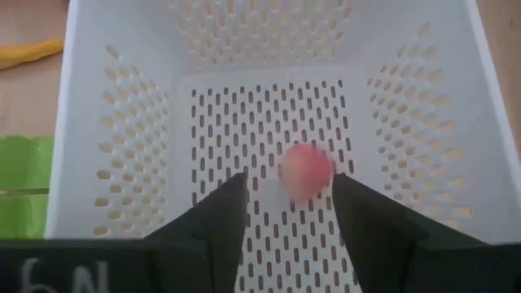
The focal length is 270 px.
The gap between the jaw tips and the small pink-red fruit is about 6 cm.
